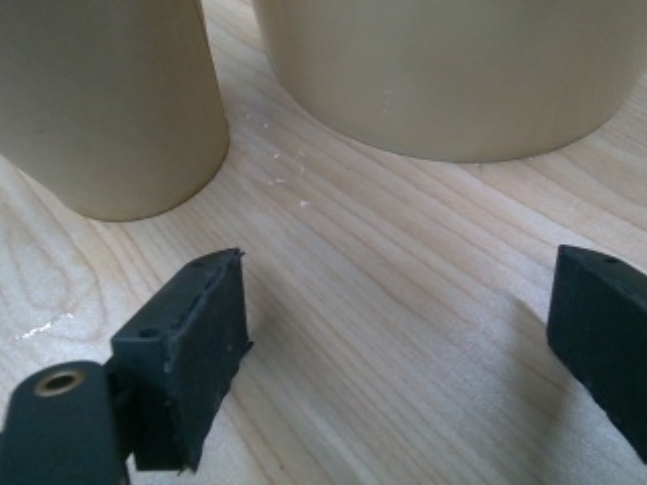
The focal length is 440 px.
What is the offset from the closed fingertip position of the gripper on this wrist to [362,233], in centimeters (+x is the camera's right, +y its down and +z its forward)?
(-0.7, -0.9, 0.7)

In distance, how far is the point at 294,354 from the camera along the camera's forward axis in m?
0.103

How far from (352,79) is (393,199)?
3.4 centimetres

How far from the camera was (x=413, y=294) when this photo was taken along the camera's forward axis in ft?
0.355

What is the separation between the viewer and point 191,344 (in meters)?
0.067

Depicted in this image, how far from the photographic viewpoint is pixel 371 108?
0.392 ft

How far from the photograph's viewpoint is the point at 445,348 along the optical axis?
101 mm

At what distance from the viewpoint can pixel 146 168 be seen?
0.362ft

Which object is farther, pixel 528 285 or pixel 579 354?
pixel 528 285

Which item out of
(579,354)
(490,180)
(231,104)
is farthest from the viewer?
(231,104)

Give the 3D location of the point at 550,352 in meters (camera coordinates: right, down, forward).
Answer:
(0.053, 0.026, 0.098)

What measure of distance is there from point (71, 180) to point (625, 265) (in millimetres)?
119

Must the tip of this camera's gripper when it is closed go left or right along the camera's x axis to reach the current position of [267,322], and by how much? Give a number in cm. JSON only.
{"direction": "left", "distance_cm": 3.1}

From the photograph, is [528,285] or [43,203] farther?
[43,203]

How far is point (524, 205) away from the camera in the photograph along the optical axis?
11.9cm

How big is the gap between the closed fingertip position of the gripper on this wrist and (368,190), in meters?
0.026

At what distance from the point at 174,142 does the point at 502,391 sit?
97 mm

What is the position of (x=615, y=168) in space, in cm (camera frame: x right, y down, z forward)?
(8.6, -2.2, 12.2)

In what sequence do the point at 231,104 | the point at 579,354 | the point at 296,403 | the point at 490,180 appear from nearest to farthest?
the point at 579,354, the point at 296,403, the point at 490,180, the point at 231,104

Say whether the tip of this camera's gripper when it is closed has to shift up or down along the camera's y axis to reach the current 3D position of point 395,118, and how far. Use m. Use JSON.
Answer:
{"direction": "up", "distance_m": 0.040}

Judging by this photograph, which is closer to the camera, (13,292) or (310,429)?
(310,429)

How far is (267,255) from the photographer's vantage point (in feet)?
0.383

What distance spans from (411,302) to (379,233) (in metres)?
0.021

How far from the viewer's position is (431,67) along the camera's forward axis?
10.1 cm

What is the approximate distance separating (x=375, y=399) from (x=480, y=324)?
3.1cm

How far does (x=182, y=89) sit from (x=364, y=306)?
0.066m

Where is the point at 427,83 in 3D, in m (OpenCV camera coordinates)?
(0.025, -0.039, 0.105)
